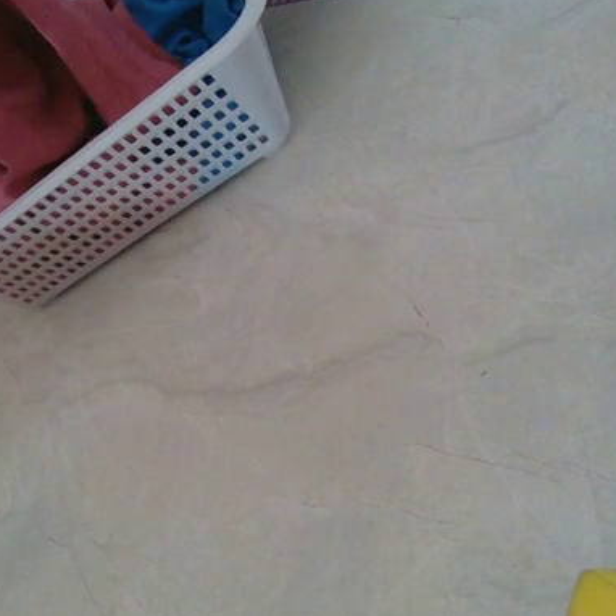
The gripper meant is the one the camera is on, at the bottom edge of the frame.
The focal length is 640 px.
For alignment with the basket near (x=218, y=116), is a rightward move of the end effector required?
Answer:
no
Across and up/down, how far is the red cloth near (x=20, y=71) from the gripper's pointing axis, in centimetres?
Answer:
left 15.2 centimetres; up 6.5 centimetres
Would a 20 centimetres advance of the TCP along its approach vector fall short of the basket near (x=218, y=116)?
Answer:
yes
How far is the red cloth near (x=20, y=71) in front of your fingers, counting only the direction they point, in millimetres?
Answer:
roughly 400 millimetres
